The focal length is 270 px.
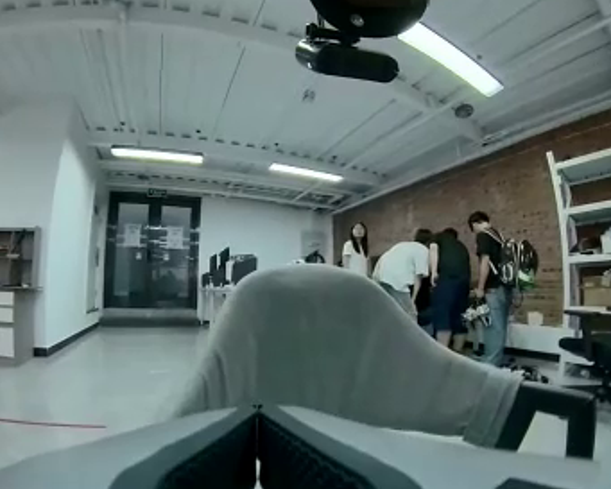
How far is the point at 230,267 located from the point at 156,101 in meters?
2.188

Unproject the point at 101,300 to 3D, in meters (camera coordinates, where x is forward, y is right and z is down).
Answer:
(3.527, -3.290, 0.864)

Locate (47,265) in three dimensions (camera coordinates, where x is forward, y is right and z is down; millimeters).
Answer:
(1893, -2486, 155)

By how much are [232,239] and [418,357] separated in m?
4.442

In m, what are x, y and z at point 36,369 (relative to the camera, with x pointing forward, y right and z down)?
(1.442, -2.255, 1.048)

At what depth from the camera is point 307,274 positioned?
42.7 centimetres

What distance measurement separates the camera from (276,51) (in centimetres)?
201.6

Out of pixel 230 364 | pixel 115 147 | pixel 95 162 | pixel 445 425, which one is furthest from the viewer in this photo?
pixel 95 162

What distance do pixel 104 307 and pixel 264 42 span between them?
4.282 meters

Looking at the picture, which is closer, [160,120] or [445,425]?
[445,425]

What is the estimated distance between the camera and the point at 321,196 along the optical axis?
17.196ft

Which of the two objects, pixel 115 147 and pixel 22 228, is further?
pixel 115 147

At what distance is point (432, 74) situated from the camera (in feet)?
8.437

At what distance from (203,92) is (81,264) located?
2774 mm

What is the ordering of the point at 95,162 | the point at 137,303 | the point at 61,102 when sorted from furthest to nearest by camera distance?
the point at 137,303 → the point at 95,162 → the point at 61,102

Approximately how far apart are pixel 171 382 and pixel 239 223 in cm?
323.4

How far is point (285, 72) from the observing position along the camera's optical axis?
8.377 ft

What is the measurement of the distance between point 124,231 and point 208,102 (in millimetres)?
2565

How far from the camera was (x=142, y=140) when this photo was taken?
323.0cm

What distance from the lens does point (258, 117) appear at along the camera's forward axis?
3294mm

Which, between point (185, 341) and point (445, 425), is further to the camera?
point (185, 341)

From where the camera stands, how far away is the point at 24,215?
71.43 inches

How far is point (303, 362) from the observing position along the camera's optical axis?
0.368m
